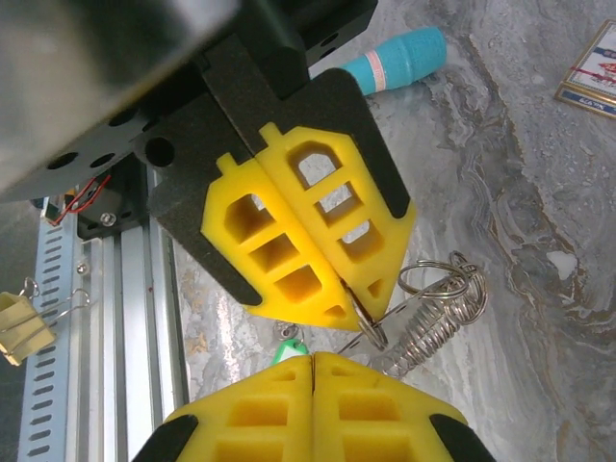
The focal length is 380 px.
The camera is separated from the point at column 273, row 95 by 7.4 centimeters.
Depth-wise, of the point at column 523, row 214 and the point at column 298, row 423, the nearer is the point at column 298, row 423.
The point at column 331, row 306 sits 10.1 centimeters from the camera.
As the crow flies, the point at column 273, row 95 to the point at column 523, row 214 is 27.8 centimeters.
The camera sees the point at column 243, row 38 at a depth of 7.0 centimeters.
